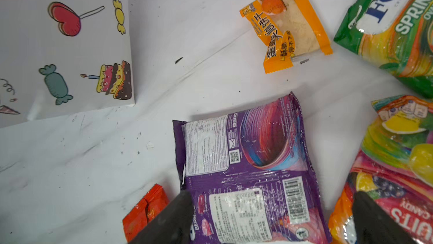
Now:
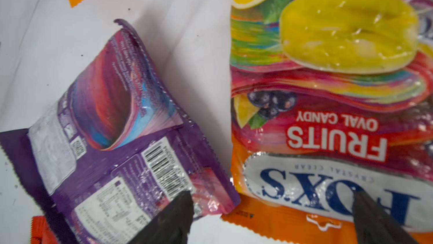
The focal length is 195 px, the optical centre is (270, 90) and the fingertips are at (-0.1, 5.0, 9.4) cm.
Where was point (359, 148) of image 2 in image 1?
out of view
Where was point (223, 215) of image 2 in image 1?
out of view
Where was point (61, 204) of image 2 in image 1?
[196, 186]
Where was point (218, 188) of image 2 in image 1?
[320, 225]
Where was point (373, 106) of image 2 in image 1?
out of view
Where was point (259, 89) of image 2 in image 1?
[382, 177]
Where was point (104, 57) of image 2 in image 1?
[274, 109]
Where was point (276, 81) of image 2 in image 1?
[396, 178]
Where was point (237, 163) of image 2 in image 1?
[341, 214]
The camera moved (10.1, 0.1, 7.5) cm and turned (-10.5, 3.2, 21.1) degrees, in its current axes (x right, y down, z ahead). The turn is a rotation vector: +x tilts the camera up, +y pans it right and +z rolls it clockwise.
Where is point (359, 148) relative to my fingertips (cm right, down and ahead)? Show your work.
Same point in image 1: out of view, so can't triangulate
Estimated depth ≈ 8.7 cm
Right of the camera ≈ 4.0 cm
Down from the camera ≈ 2.4 cm
Offset = (right, down, depth) - fingertips = (4.0, 2.4, 8.7) - (-0.1, 5.0, 9.4) = (4.1, -2.6, -0.7) cm
Would the fingertips close on that exact spot? no
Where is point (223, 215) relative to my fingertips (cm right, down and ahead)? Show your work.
Same point in image 1: out of view, so can't triangulate
Estimated depth ≈ 12.4 cm
Right of the camera ≈ -3.0 cm
Down from the camera ≈ 7.4 cm
Offset = (right, down, depth) - fingertips = (-3.0, 7.4, 12.4) - (-0.1, 5.0, 9.4) = (-2.9, 2.4, 3.0) cm
Would the fingertips close on that exact spot? no
